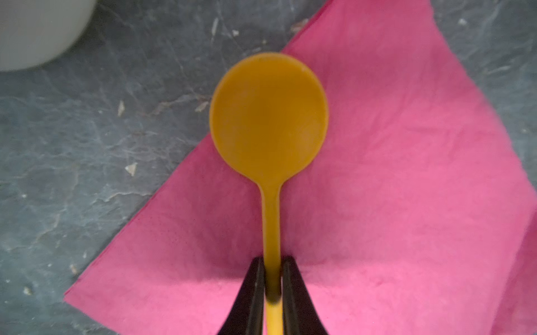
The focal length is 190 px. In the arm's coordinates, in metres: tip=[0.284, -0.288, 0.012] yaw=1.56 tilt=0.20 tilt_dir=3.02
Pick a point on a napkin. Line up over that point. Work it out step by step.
Napkin: pixel (407, 174)
Spot straight below the gripper: (270, 270)
Offset right in the image ≈ 0.059 m
Offset up in the image ≈ 0.048 m
Image right, in the arm's axes = (cos(yaw), sin(yaw)) = (cos(1.56), sin(1.56)) = (0.011, 1.000)
Image up, in the arm's axes = (-sin(yaw), cos(yaw)) = (-1.000, 0.011)
Move = offset right * image right + offset up * image up = 0.059 * (0.011, 1.000) + 0.048 * (-1.000, 0.011) = (-0.047, 0.060) m
New position = tip + move = (0.284, -0.288) + (-0.047, 0.060) = (0.237, -0.228) m
Distance to move = sqrt((-0.047)^2 + 0.060^2) = 0.076 m
Lined up already (within 0.02 m)? 0.076 >= 0.02, so no
